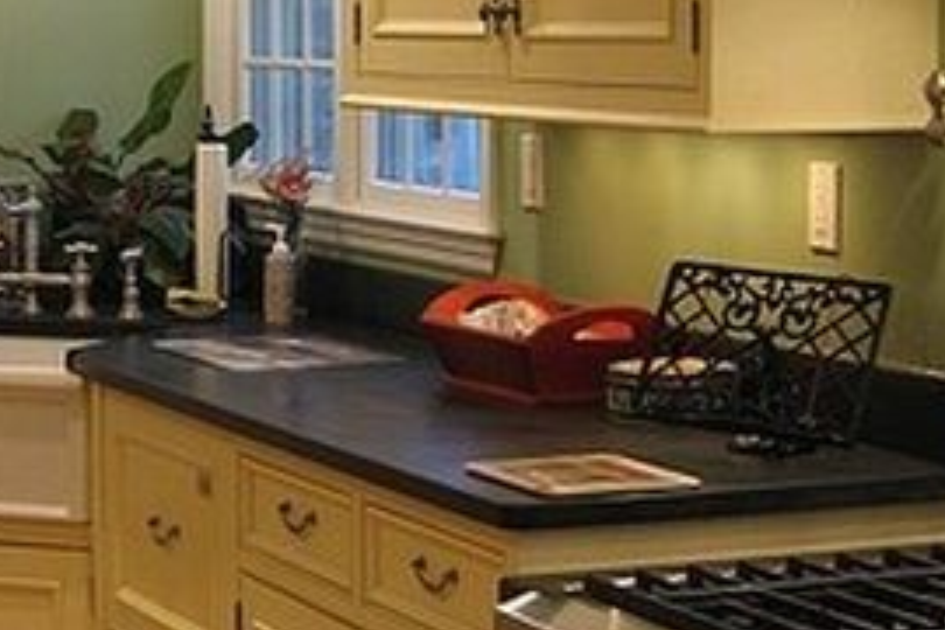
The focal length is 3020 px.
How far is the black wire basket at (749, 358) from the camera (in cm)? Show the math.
Endpoints: (608, 372), (876, 370)
True size ~ 33.7 cm
Size in pixels = sqrt((876 - 608)**2 + (372 - 370)**2) = 268 px
Distance = focal length * true size / size in pixels = 3020 * 33.7 / 268 = 379.8 cm
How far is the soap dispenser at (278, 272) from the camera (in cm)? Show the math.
Endpoints: (282, 226), (277, 331)
True size ~ 18.6 cm
Size in pixels = sqrt((282 - 277)**2 + (331 - 226)**2) = 105 px
Distance = focal length * true size / size in pixels = 3020 * 18.6 / 105 = 535.0 cm
